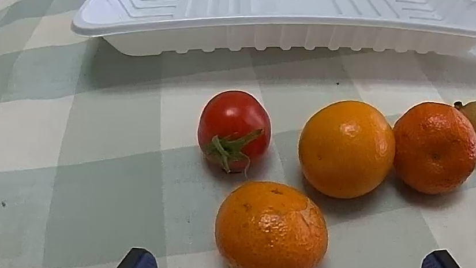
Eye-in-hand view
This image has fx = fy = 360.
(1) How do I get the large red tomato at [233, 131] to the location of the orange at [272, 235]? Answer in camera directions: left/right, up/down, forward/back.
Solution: Right: 0.017 m, then down: 0.035 m, then back: 0.035 m
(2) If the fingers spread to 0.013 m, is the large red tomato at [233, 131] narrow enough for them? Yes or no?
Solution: No
